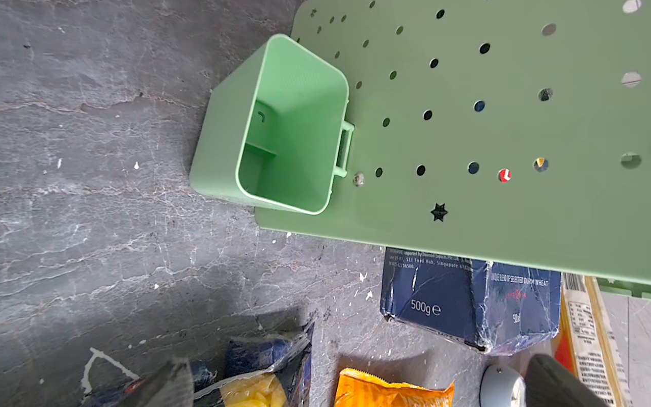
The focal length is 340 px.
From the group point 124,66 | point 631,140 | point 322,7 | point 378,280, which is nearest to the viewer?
point 631,140

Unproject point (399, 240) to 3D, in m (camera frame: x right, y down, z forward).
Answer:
(0.041, 0.018, 0.183)

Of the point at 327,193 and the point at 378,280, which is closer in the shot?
the point at 327,193

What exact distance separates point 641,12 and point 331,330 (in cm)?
33.2

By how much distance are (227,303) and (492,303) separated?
0.667 ft

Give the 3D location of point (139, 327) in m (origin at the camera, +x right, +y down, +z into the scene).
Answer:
(-0.124, 0.078, 0.252)

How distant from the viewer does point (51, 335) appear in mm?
223

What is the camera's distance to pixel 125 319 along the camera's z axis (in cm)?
24.6

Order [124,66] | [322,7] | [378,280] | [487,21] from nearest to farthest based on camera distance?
[487,21] → [124,66] → [322,7] → [378,280]

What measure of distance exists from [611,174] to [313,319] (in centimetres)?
28.3

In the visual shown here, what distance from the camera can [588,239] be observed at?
4.66 inches

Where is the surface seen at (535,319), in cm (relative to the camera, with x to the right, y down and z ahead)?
(14.9, 7.6, 23.2)

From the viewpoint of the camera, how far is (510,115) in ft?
0.49

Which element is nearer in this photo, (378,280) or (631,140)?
(631,140)

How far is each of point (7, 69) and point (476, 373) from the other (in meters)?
0.66

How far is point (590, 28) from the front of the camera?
0.424ft

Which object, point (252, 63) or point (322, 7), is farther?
point (322, 7)

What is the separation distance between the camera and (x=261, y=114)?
0.954 feet

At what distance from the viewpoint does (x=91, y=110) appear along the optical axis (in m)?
0.23

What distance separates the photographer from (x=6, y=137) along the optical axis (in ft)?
0.68

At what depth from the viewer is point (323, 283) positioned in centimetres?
35.5

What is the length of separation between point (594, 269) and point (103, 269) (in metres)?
0.27

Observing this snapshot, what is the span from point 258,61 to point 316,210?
0.284 ft
